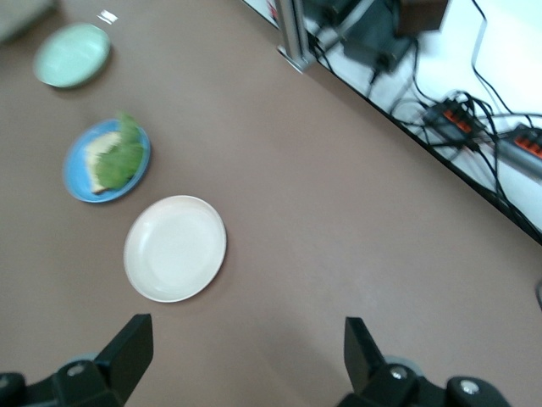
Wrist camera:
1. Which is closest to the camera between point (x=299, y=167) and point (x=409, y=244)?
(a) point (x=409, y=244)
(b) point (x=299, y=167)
a
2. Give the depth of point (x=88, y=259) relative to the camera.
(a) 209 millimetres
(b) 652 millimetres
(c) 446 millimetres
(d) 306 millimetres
b
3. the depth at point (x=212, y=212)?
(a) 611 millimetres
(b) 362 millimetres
a
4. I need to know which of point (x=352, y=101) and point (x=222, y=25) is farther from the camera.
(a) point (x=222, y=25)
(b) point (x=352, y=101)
a
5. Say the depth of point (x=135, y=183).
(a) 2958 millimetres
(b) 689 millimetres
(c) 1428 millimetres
b
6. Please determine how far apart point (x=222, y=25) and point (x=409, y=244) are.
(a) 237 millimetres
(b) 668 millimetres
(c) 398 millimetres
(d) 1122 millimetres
b
